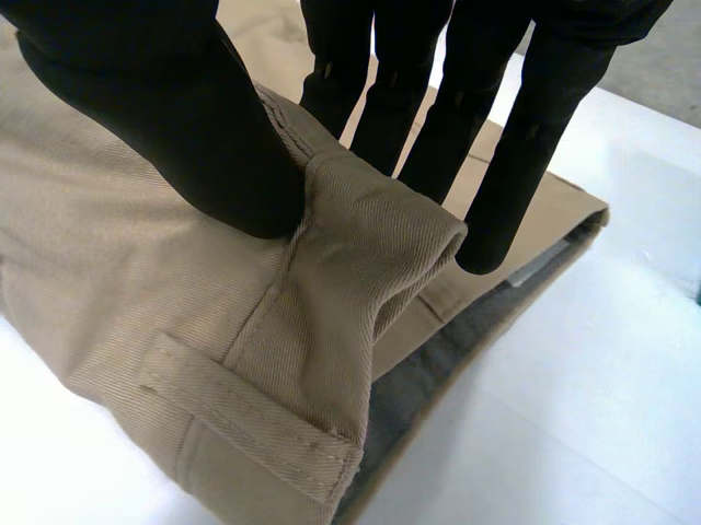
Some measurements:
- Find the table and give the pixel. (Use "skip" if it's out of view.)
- (613, 362)
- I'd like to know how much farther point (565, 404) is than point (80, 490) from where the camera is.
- 0.051 metres, approximately.
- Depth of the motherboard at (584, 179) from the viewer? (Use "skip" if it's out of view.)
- skip
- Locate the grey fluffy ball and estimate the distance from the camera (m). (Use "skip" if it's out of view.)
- skip
